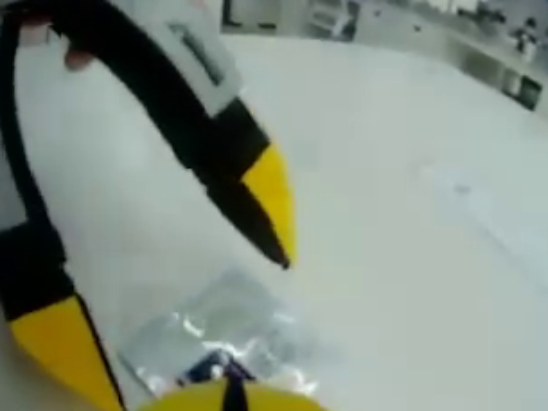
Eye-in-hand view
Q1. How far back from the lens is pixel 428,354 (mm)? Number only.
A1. 150

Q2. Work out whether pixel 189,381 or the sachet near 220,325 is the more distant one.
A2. sachet near 220,325

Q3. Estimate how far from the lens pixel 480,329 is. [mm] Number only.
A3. 166

